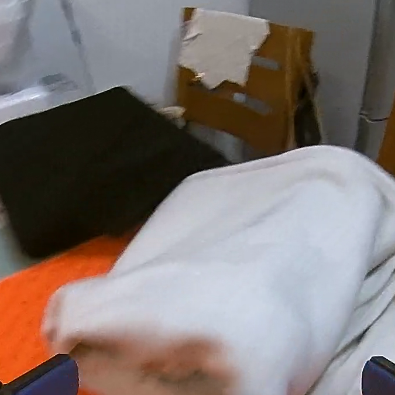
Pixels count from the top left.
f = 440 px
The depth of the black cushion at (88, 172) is 500 mm.
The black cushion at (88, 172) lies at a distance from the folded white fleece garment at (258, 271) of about 295 mm.
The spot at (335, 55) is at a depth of 1177 mm.
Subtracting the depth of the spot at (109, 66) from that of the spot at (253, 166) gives -742 mm.
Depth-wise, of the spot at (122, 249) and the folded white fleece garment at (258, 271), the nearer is the folded white fleece garment at (258, 271).
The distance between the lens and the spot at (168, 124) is 589 mm.
